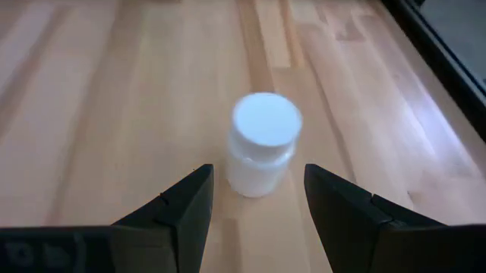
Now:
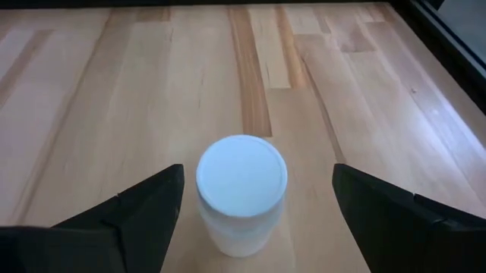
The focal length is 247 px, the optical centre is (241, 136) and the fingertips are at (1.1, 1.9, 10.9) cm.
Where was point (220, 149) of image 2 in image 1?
[252, 102]
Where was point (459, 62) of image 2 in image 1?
[438, 57]
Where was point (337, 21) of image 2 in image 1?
[333, 12]
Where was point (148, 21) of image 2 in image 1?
[161, 2]
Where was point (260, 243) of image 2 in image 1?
[269, 184]
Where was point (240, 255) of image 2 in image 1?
[253, 195]
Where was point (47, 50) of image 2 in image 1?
[69, 25]
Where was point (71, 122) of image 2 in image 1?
[100, 91]
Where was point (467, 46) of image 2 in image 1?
[445, 44]
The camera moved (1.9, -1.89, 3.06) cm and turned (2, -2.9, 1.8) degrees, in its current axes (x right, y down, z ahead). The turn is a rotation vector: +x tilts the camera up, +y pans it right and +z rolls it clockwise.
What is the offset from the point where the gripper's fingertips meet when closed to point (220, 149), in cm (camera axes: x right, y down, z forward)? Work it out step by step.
In image 1: (252, 102)
Lens distortion: small
Without the rotation = (252, 102) rotated by (-2, 2.9, -1.8) degrees = (264, 110)
Shift in x = 264 - 220 = 44 px
Pixels from centre = 264 - 241 = 23 px
Depth = (focal length × move right - pixels from centre × move ahead) / shift = (247 × 1.9 - 23 × 3.06) / 44 = (469.3 - 70.38) / 44 = 398.92 / 44 = 9.1 cm
Right of the camera = (x - centre x) × depth / focal length = (220 - 241) × 9.1 / 247 = -0.8 cm
Down from the camera = (y - centre y) × depth / focal length = (149 - 136) × 9.1 / 247 = 0.5 cm
From the fingertips = (right, down, depth) - fingertips = (-0.8, 0.5, 9.1) - (1.1, 1.9, 10.9) = (-1.9, -1.4, -1.8) cm
Between the fingers? no
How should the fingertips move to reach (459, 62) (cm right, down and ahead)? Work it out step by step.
In image 1: (438, 57)
Lens distortion: small
Without the rotation = (438, 57) rotated by (-2, 2.9, -1.8) degrees = (454, 57)
Shift in x = 454 - 459 = -5 px, too small to triangulate
Estimated depth ≈ 23.3 cm
Right of the camera ≈ 20.9 cm
Down from the camera ≈ -7.1 cm
From the fingertips = (right, down, depth) - fingertips = (20.9, -7.1, 23.3) - (1.1, 1.9, 10.9) = (19.8, -9.0, 12.4) cm
Between the fingers? no
